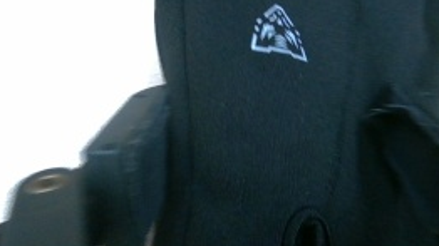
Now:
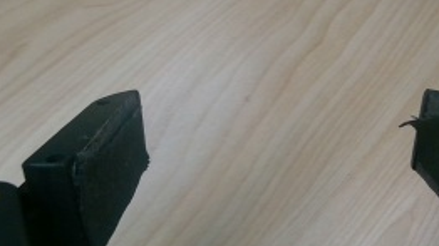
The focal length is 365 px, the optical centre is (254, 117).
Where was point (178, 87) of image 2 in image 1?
out of view
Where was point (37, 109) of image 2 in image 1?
out of view
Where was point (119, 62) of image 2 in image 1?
out of view
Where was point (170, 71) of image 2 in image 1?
out of view
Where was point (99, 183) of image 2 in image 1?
on the gripper
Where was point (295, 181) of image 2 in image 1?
out of view
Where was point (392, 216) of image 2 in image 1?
out of view
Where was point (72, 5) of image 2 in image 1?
out of view
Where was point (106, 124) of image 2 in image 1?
on the gripper
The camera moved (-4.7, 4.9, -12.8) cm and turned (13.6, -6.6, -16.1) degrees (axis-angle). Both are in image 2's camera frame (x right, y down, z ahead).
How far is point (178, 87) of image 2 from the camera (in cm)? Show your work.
In image 1: out of view, so can't triangulate
Estimated depth ≈ 21.9 cm
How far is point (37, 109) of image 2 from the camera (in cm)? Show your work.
In image 1: out of view, so can't triangulate
Estimated depth ≈ 19.7 cm
